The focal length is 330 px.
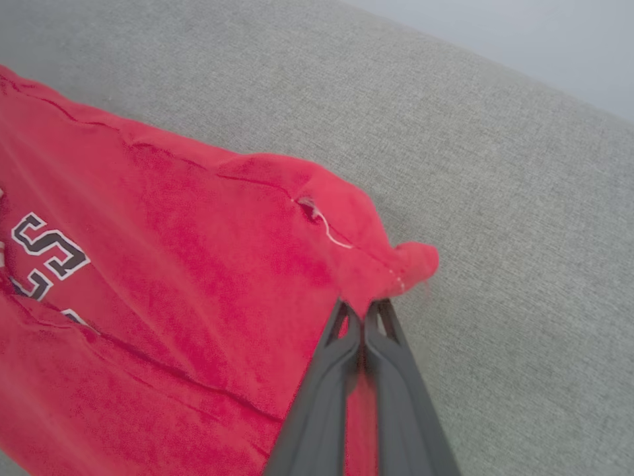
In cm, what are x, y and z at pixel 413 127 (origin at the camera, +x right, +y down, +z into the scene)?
(7.0, -8.1, 22.9)

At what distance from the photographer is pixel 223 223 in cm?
19.5

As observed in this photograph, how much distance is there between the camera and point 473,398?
16.6cm

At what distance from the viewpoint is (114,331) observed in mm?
193

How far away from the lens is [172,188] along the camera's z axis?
0.205 metres

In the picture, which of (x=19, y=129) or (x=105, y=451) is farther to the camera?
(x=19, y=129)

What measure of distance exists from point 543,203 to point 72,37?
1.361 ft

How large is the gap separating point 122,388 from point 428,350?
0.538 feet

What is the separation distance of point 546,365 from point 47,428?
265 millimetres

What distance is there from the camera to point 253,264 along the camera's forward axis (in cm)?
18.7

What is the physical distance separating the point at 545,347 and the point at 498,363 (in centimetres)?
3.0

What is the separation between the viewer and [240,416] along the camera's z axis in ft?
0.547

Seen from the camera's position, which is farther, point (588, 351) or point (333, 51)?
point (333, 51)

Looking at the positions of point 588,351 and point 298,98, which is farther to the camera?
point 298,98

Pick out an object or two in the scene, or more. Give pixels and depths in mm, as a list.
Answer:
- red thin-fabric T-shirt (163, 264): 197 mm

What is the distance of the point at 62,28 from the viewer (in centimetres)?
31.0

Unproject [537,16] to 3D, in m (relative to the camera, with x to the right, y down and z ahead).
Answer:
(0.229, -0.232, 0.306)

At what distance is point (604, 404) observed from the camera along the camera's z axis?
0.157m
